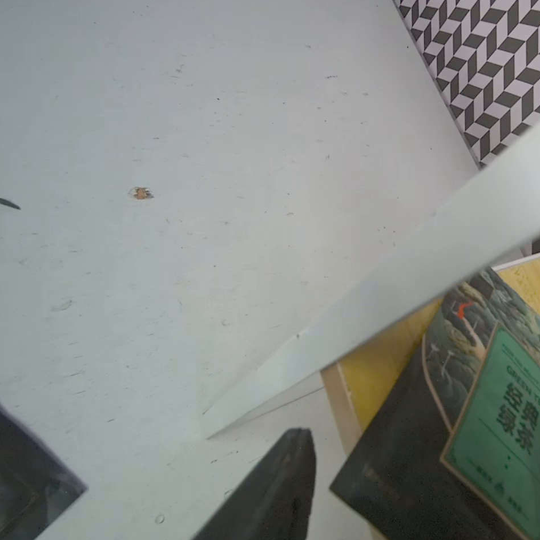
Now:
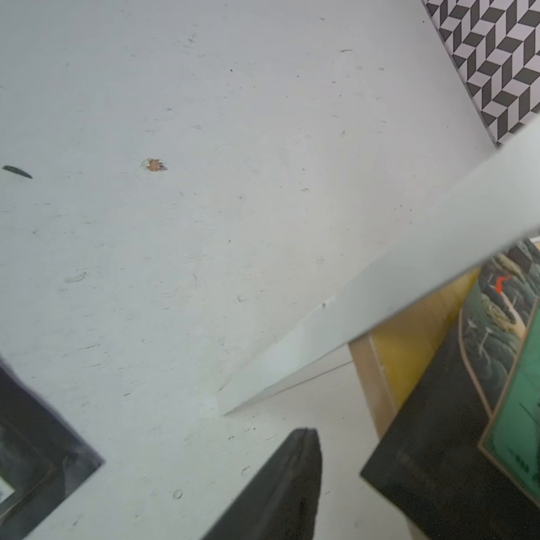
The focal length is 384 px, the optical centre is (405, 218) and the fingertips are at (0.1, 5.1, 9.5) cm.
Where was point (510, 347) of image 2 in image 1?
[470, 368]
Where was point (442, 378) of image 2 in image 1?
[405, 398]
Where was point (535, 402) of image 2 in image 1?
[494, 418]
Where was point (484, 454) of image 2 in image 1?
[445, 466]
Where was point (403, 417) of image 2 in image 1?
[369, 436]
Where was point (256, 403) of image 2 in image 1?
[239, 426]
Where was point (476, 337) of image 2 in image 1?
[439, 359]
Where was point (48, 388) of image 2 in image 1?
[32, 416]
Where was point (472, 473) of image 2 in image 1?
[433, 484]
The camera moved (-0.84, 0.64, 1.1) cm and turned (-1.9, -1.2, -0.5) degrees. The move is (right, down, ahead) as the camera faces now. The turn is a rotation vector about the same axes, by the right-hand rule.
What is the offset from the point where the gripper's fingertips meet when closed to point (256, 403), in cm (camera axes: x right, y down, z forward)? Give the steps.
In image 1: (239, 426)
Lens distortion: small
With the camera's turn undone = (239, 426) rotated by (1.9, 1.2, 0.5) degrees = (249, 407)
Disparity in x = 249 - 256 = -7 px, too small to triangulate
Depth by eye ≈ 22.1 cm
Right of the camera ≈ -8.7 cm
Down from the camera ≈ 10.0 cm
From the fingertips = (right, down, depth) - fingertips = (-8.7, 10.0, 22.1) - (0.1, 5.1, 9.5) = (-8.8, 4.9, 12.6) cm
Would closing now pinch that exact spot? no
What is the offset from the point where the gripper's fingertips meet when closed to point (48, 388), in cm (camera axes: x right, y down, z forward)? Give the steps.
In image 1: (32, 416)
Lens distortion: small
With the camera's turn undone = (32, 416) rotated by (1.9, 1.2, 0.5) degrees = (51, 393)
Disparity in y = 393 - 388 = 5 px, too small to triangulate
Depth by eye ≈ 17.5 cm
Right of the camera ≈ -16.5 cm
Down from the camera ≈ 7.2 cm
From the fingertips = (right, down, depth) - fingertips = (-16.5, 7.2, 17.5) - (0.1, 5.1, 9.5) = (-16.6, 2.1, 8.0) cm
Would closing now pinch that exact spot? no
